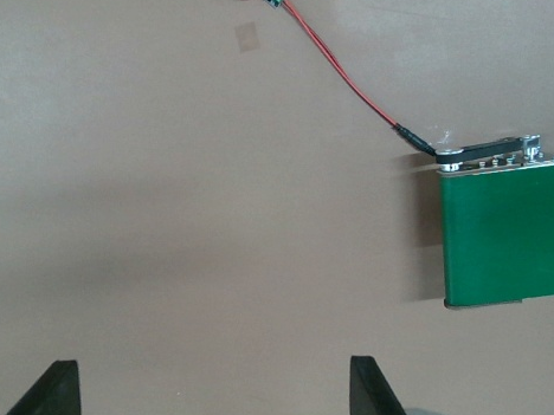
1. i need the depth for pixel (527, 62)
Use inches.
I'd say 21.0 in.
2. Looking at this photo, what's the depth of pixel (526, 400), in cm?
Pixel (526, 400) sits about 64.1 cm away.
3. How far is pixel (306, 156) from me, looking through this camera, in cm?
Looks like 55.1 cm.
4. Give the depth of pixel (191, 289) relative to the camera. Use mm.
586 mm from the camera.
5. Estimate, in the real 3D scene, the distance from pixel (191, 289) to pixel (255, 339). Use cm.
Around 10.9 cm.
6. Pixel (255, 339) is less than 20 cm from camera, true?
no
